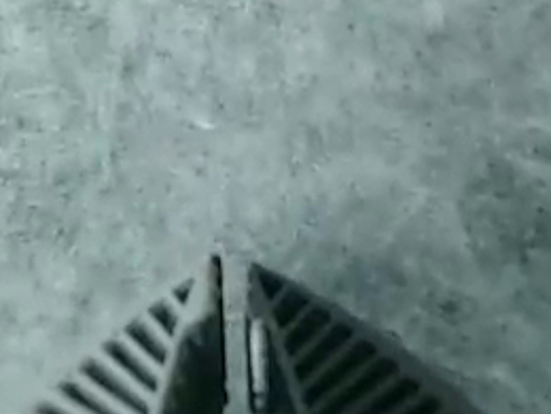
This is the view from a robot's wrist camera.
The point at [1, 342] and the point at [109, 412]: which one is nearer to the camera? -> point at [109, 412]
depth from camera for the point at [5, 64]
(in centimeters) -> 17.3
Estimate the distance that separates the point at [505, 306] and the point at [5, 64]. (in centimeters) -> 9.7
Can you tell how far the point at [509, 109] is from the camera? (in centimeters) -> 17.1
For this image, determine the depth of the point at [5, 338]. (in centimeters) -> 15.6
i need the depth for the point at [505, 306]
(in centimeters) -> 15.8
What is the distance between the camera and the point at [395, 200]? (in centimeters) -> 16.5
